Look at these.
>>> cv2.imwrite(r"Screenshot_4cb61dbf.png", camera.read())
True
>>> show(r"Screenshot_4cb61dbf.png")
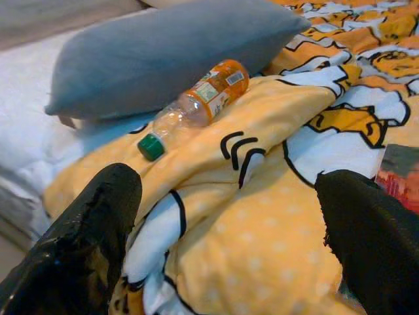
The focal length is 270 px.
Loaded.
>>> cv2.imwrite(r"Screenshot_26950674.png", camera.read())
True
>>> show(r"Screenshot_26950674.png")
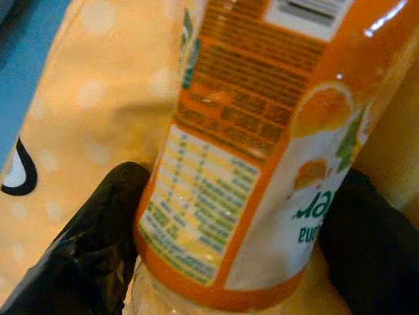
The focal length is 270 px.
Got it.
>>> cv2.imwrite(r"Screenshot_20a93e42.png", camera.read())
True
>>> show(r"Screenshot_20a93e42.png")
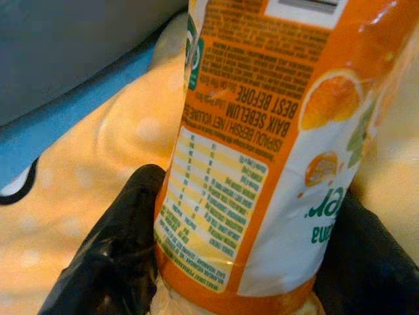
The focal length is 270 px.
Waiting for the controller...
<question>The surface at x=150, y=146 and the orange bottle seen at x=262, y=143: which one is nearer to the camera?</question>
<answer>the orange bottle seen at x=262, y=143</answer>
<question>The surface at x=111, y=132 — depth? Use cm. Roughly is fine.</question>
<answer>12 centimeters</answer>
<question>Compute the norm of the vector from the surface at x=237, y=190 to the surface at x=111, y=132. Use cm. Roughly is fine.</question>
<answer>8 centimeters</answer>
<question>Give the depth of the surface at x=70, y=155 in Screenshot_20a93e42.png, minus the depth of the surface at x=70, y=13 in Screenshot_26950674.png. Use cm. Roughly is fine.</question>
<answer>4 centimeters</answer>
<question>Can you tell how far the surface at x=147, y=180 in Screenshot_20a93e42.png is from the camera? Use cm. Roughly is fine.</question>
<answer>8 centimeters</answer>
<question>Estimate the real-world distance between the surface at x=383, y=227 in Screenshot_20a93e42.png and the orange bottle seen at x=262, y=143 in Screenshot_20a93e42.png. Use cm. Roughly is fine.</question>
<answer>4 centimeters</answer>
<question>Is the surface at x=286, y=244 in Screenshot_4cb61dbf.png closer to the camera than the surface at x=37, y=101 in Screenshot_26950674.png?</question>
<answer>no</answer>
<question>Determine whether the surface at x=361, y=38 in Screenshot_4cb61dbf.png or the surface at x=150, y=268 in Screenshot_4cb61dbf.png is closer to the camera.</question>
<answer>the surface at x=150, y=268 in Screenshot_4cb61dbf.png</answer>
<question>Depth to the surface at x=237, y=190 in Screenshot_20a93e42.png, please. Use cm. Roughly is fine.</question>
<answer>6 centimeters</answer>
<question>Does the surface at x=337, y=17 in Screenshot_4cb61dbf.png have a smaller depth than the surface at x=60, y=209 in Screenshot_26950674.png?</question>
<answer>no</answer>
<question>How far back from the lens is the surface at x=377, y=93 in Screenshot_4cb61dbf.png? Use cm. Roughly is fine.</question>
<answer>43 centimeters</answer>
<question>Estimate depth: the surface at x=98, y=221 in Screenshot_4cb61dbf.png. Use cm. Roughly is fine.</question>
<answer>7 centimeters</answer>
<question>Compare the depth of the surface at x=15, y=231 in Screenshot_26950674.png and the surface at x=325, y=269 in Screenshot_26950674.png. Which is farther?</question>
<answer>the surface at x=15, y=231 in Screenshot_26950674.png</answer>
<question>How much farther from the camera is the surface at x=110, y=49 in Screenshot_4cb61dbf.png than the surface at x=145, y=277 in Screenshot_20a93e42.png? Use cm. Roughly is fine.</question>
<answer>36 centimeters</answer>
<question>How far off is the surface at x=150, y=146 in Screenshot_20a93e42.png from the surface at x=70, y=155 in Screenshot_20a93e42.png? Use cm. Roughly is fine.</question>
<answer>4 centimeters</answer>
